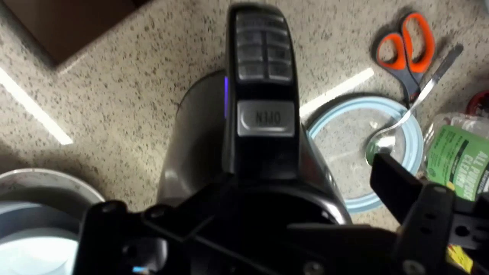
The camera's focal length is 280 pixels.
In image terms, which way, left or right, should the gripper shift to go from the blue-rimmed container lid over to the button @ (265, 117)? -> Left.
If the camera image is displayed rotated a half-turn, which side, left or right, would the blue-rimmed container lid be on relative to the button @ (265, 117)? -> Left.
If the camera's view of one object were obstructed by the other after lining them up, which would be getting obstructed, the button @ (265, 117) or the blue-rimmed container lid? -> The blue-rimmed container lid.
